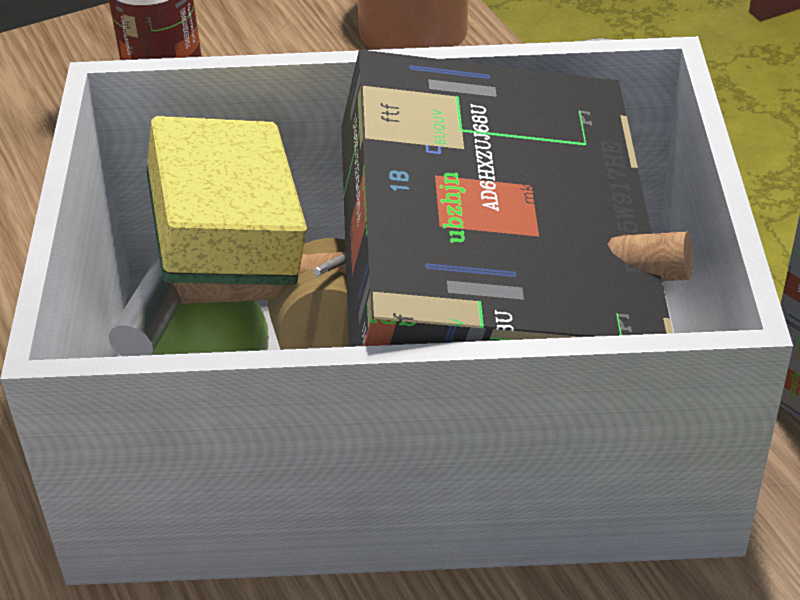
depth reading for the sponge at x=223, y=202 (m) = 0.80
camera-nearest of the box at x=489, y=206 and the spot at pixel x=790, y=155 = box at x=489, y=206
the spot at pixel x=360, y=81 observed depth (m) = 0.81
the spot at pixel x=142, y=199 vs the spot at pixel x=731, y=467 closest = spot at pixel x=731, y=467
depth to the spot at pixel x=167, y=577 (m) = 0.82
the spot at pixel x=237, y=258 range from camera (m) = 0.80
